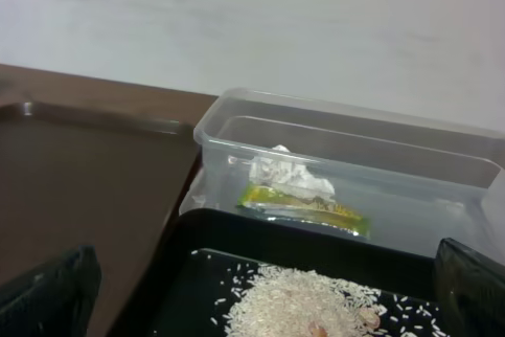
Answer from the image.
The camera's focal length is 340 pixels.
**Along the approach direction, how far is the large dark brown serving tray at (54, 178) past the fingertips? Reply in plain English.**
The forward distance from the fingertips along the gripper's axis to the large dark brown serving tray at (54, 178) is 0.255 m.

**Along the approach direction, how far is the black tray at (170, 309) past the fingertips? Reply in plain English.**
The forward distance from the fingertips along the gripper's axis to the black tray at (170, 309) is 0.111 m.

**Looking at this frame, should the TCP go left to align with the large dark brown serving tray at (54, 178)? Write 1 for yes and 0 for no.**
1

**Alignment to the black tray at (170, 309), two components please: lateral and vertical. Reply in plain English.**
The end effector points straight at the black tray at (170, 309) after shifting 0.068 m left and 0.149 m down.

